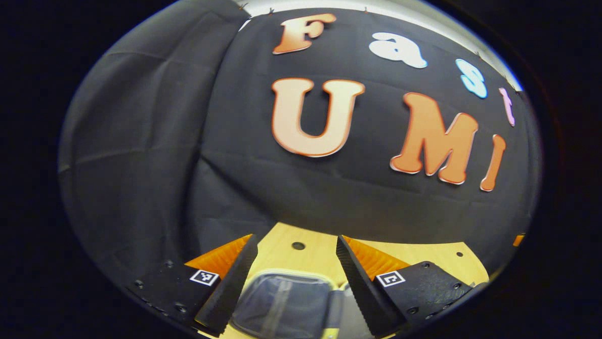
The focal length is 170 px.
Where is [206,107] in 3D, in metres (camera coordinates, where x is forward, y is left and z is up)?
(0.621, 0.449, 0.334)

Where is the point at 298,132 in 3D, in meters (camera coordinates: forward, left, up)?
(0.560, 0.008, 0.150)

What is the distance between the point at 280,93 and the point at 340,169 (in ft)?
1.271

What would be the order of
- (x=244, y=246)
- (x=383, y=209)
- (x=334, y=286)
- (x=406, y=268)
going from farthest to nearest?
(x=383, y=209) → (x=334, y=286) → (x=244, y=246) → (x=406, y=268)

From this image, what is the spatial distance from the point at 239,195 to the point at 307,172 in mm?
363

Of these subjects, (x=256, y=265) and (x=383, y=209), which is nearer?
(x=256, y=265)

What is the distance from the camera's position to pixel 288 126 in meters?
0.566

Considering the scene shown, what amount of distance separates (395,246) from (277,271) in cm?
57.3

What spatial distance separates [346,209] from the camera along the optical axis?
60.7 cm

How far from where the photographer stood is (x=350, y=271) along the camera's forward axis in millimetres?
94

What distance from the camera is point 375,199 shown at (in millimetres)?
558

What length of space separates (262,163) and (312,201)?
0.264 m

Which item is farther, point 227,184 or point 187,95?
point 227,184

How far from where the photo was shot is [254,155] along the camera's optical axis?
0.642 m

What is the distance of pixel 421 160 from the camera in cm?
46.0

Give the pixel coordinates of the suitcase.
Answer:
(284, 307)

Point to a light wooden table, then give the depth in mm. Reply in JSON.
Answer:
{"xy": [313, 246], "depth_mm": 593}

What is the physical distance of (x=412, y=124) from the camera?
1.439 ft

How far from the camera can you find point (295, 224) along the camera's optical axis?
72.1 cm
